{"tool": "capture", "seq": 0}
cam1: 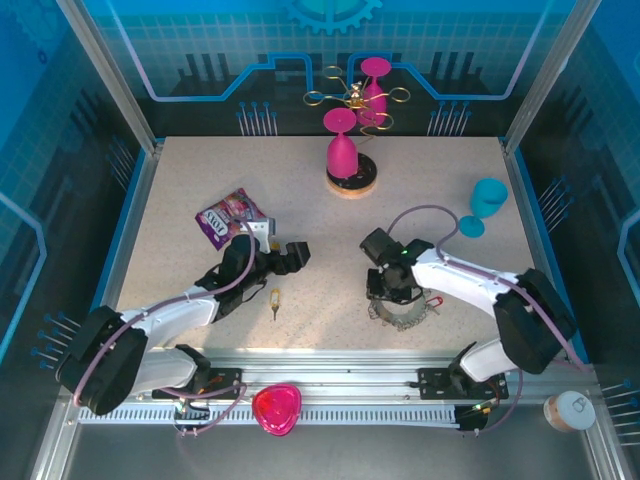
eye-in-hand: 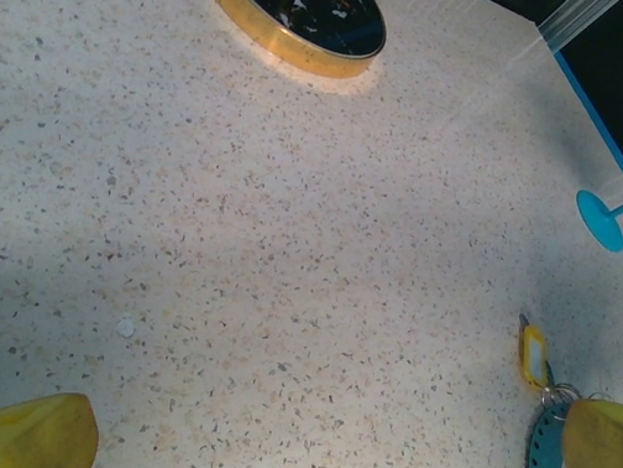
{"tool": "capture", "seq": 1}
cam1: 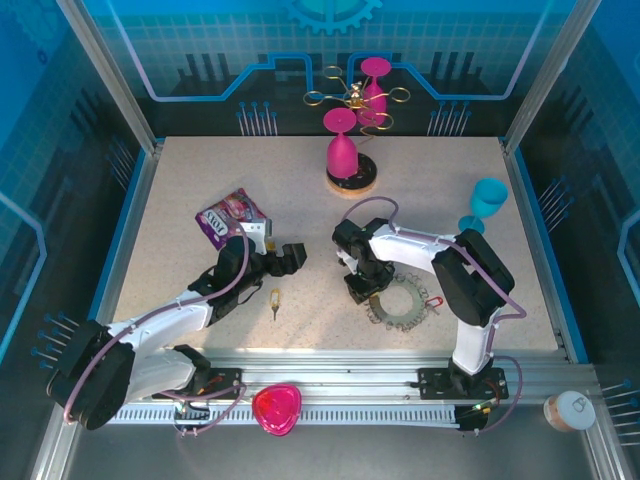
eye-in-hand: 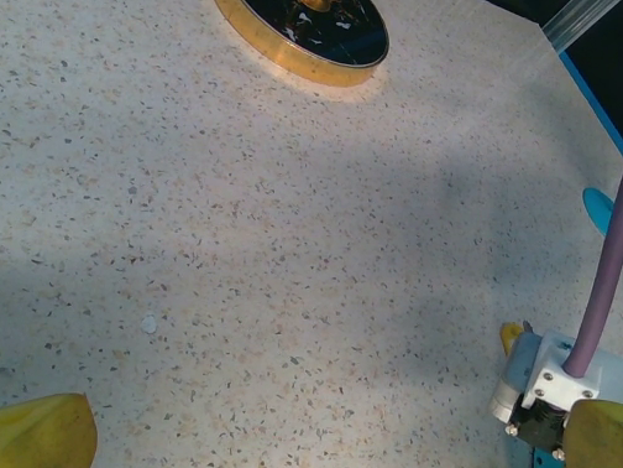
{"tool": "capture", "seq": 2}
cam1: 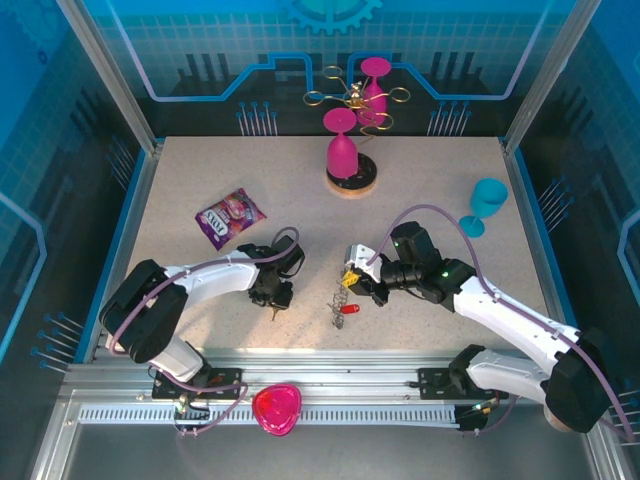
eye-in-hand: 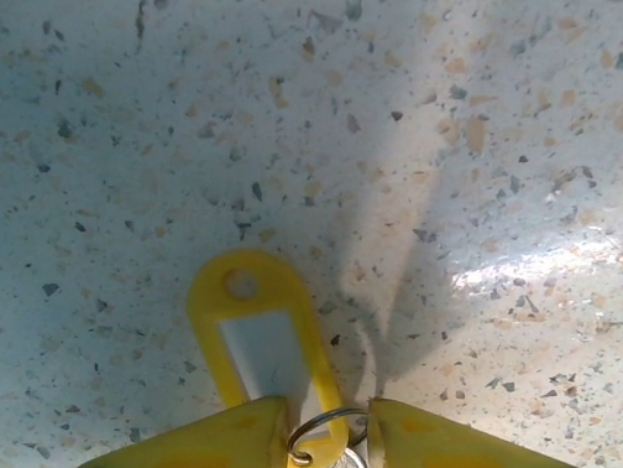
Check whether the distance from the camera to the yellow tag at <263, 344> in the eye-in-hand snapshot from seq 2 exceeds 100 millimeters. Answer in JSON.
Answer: {"result": false}
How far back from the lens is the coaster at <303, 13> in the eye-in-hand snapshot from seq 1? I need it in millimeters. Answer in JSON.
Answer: {"result_mm": 372}
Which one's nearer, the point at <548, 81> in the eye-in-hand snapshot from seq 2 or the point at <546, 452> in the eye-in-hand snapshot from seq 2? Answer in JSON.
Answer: {"result": "point at <548, 81> in the eye-in-hand snapshot from seq 2"}
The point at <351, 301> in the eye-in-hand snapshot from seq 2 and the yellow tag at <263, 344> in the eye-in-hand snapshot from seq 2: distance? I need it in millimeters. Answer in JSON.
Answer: {"result_mm": 18}
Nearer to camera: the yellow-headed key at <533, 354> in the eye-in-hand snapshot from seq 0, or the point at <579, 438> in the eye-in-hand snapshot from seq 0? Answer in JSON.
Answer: {"result": "point at <579, 438> in the eye-in-hand snapshot from seq 0"}
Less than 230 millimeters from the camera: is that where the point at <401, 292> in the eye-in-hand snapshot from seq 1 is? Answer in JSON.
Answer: {"result": false}
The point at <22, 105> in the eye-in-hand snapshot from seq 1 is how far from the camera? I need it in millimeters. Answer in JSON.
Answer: {"result_mm": 238}
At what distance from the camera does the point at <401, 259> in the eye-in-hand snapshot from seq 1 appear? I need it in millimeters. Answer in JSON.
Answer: {"result_mm": 317}
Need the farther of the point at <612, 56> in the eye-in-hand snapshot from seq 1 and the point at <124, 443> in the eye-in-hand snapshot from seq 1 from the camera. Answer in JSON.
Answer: {"result": "point at <612, 56> in the eye-in-hand snapshot from seq 1"}
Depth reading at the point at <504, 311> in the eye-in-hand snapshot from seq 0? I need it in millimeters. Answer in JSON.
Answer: {"result_mm": 340}
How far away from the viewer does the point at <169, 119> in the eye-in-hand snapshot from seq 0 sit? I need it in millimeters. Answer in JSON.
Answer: {"result_mm": 263}
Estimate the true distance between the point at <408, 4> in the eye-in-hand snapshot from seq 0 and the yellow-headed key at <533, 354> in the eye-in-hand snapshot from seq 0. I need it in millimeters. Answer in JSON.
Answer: {"result_mm": 376}
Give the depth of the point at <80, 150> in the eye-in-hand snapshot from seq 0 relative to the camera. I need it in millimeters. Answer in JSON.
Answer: {"result_mm": 226}
